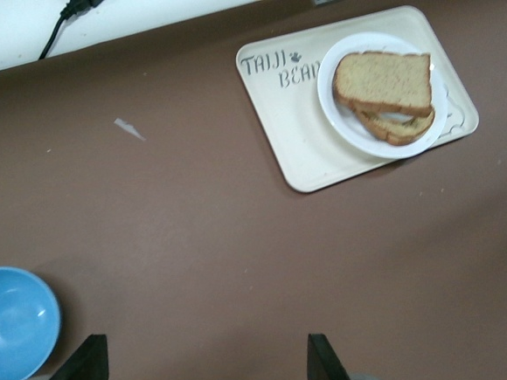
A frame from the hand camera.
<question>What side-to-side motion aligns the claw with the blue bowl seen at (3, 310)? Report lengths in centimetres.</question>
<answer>About 26.5 cm left.</answer>
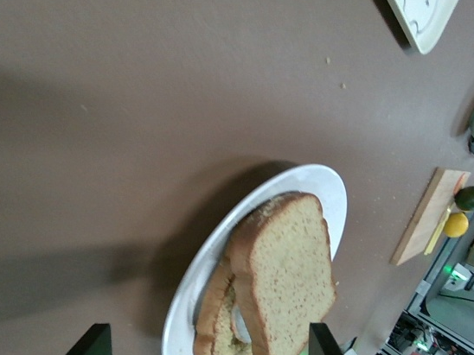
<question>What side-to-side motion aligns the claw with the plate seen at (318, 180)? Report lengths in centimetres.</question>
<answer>About 8.2 cm right.</answer>
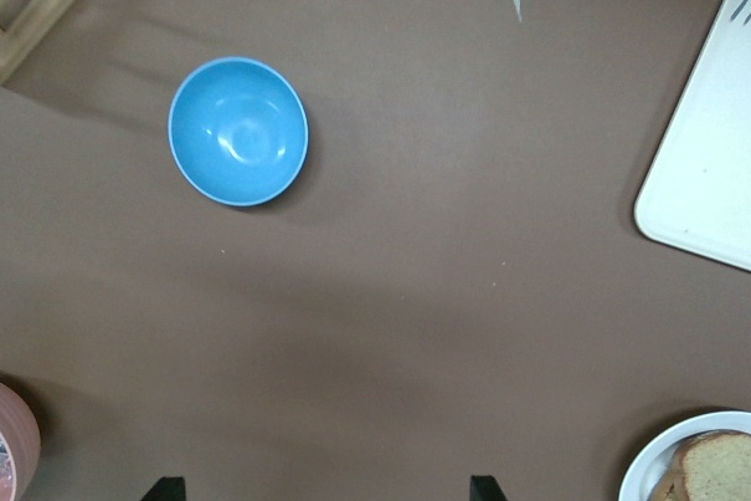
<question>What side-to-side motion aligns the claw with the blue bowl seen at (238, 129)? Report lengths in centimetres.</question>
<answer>About 11.4 cm left.</answer>
